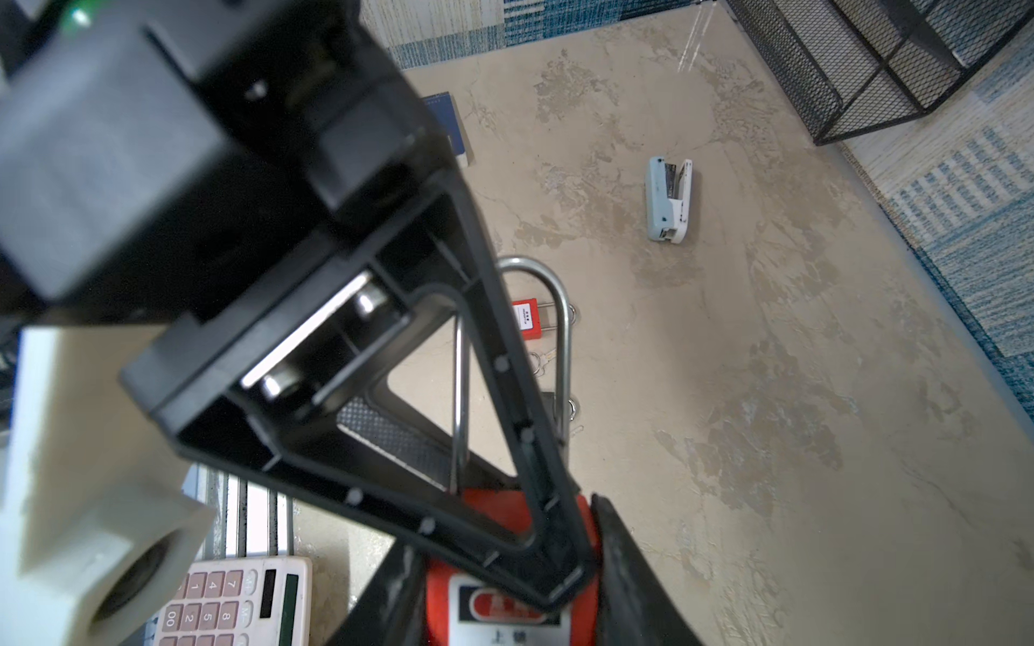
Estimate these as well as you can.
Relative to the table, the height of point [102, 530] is 30.1 cm.
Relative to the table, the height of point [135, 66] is 36.0 cm.
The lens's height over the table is 38.4 cm.
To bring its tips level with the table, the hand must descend 27.8 cm.
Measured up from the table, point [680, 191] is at 1.9 cm.
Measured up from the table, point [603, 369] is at 0.0 cm.
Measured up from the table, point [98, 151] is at 35.6 cm.
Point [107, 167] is 35.6 cm above the table.
